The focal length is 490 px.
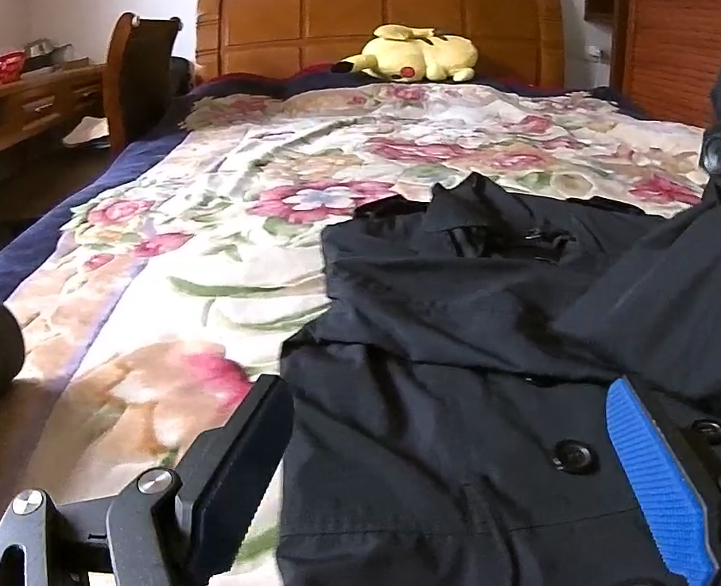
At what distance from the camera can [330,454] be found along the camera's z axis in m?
0.242

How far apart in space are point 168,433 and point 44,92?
58.42 inches

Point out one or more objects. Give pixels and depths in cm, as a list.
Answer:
- coat (462, 440): 25.3 cm

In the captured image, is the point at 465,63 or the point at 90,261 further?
the point at 465,63

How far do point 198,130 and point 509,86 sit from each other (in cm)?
103.4

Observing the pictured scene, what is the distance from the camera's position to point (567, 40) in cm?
167.4

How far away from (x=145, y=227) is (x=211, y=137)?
554 mm

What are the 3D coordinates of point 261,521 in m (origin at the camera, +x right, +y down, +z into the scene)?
(-0.053, 0.114, 0.225)

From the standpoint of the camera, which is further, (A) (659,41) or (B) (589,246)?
(A) (659,41)

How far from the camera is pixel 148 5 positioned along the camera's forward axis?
155.2 centimetres

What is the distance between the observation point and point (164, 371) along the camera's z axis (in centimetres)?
33.3

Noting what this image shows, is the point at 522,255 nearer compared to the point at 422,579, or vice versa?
the point at 422,579

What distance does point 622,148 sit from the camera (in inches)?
34.33

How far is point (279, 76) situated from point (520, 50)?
89.7 cm

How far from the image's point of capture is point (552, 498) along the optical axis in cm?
20.8

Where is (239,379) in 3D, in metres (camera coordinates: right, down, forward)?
(-0.082, 0.058, 0.323)

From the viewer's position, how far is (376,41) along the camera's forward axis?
57.26 inches

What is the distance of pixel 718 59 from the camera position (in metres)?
0.934
